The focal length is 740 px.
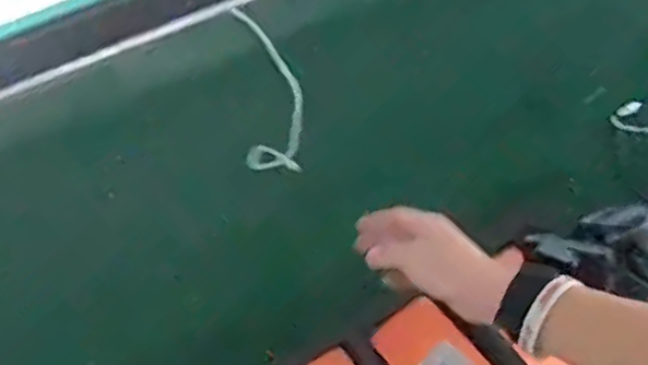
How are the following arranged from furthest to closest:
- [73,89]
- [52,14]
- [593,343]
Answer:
1. [73,89]
2. [593,343]
3. [52,14]

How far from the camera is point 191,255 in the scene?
0.745 m

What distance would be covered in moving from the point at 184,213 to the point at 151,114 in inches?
4.04

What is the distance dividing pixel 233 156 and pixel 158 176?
76mm

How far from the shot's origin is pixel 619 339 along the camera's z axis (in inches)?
19.31

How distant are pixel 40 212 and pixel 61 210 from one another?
20mm

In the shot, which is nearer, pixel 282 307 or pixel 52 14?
pixel 52 14

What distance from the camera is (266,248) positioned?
743 mm

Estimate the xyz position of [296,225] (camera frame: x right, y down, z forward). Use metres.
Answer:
(-0.028, 0.045, 0.757)

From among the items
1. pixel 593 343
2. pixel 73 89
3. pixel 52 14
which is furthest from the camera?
pixel 73 89

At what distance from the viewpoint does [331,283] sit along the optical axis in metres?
0.742

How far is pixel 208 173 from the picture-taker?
0.740m

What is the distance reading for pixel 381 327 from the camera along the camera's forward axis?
0.720 meters

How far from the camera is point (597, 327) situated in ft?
1.634

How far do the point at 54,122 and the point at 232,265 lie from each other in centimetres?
21.8

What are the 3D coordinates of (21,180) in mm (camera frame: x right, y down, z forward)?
(-291, -1, 709)

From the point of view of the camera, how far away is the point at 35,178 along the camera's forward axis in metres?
0.712

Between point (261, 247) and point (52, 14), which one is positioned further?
point (261, 247)

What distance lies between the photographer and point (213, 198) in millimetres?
743

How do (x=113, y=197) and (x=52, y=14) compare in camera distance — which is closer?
(x=52, y=14)

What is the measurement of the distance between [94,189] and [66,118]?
0.239 feet

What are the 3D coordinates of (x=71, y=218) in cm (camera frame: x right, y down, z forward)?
(-24.9, 3.6, 72.6)

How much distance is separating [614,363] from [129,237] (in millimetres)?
467
